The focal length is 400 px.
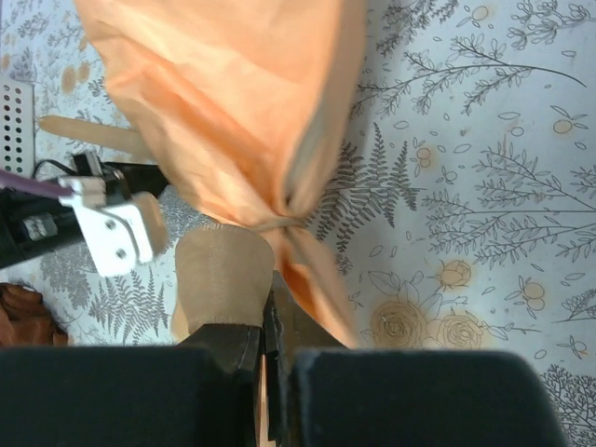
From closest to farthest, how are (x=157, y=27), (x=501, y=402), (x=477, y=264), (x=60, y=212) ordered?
(x=501, y=402) → (x=157, y=27) → (x=477, y=264) → (x=60, y=212)

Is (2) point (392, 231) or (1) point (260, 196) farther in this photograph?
(2) point (392, 231)

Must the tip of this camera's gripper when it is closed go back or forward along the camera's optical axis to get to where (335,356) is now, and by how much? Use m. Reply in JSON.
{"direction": "back", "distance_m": 0.115}

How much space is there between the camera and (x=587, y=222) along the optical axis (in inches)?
9.32

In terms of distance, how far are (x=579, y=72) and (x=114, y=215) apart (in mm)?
284

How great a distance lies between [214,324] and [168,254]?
13.89 inches

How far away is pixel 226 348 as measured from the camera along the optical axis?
7.5 cm

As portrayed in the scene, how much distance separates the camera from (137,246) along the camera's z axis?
0.249 m

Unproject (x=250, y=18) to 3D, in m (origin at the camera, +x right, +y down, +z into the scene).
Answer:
(-0.027, -0.117, 0.227)

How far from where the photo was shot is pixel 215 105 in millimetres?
252

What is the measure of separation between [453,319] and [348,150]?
0.142 m

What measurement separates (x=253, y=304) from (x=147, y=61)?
0.218 meters

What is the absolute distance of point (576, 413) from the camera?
23.8 centimetres

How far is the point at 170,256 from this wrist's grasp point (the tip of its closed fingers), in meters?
0.298

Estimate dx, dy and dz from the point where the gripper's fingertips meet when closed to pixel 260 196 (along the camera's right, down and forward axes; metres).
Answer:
(-0.012, -0.037, 0.103)

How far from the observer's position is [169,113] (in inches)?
10.04

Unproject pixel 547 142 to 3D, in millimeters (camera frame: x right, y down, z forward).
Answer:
(146, -48, 247)

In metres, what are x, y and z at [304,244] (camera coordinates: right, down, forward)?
(0.004, 0.013, 0.257)

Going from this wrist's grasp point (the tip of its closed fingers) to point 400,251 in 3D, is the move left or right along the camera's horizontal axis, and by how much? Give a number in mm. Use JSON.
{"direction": "right", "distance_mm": 85}

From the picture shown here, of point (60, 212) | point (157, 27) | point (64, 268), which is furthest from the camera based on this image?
point (64, 268)

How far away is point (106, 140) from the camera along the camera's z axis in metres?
0.473

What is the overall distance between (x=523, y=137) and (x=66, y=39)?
578 mm

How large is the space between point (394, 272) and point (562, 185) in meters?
0.113

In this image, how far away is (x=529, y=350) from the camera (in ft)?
0.821

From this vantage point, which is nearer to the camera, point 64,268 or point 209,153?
point 209,153

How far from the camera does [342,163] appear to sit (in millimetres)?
316
